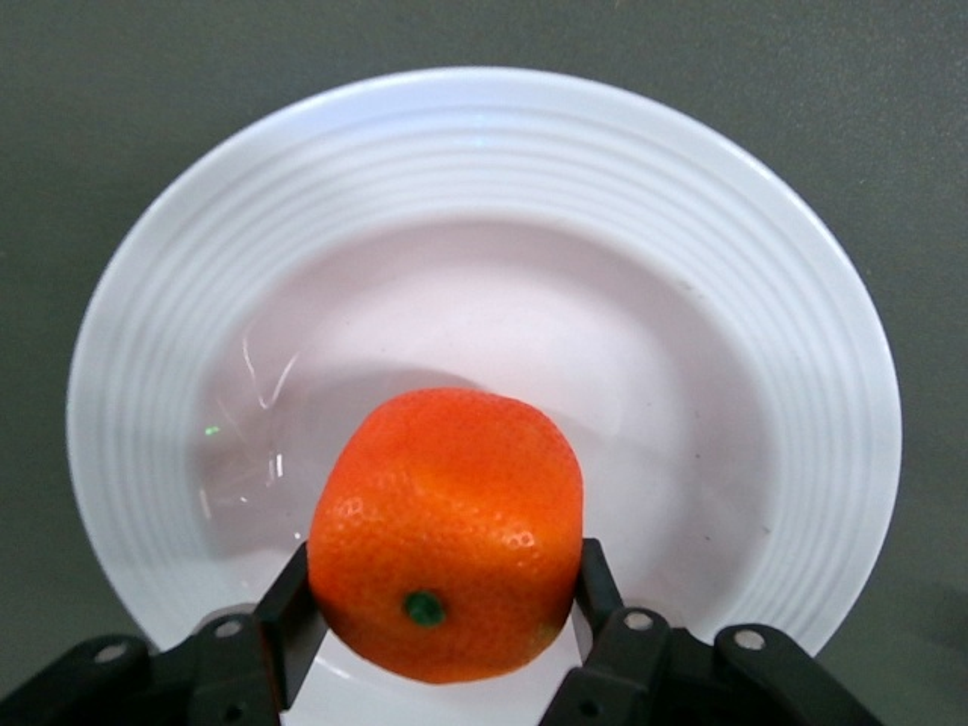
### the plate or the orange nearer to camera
The orange.

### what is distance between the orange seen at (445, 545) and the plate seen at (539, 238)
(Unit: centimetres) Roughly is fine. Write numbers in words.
Eight centimetres.

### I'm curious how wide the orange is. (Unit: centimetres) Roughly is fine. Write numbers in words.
Six centimetres.

